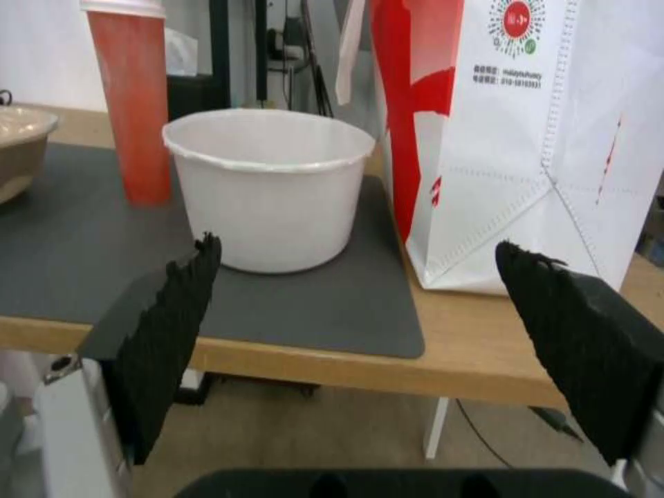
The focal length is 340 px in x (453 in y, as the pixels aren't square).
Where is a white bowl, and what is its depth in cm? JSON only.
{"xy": [270, 178], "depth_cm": 28.9}
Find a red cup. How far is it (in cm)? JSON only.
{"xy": [128, 40], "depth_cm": 37.0}
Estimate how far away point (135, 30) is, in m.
0.371
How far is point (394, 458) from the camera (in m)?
1.128
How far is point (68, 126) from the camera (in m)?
0.729
